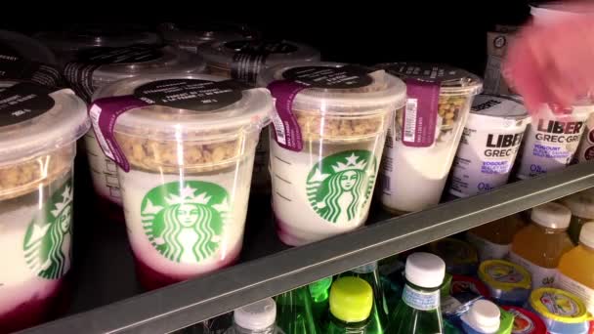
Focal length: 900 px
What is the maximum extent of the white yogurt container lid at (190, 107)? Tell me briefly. Roughly 104 mm.
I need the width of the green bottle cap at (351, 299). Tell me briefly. Something like 30 mm.
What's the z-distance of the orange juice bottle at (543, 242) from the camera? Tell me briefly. About 780 mm from the camera.
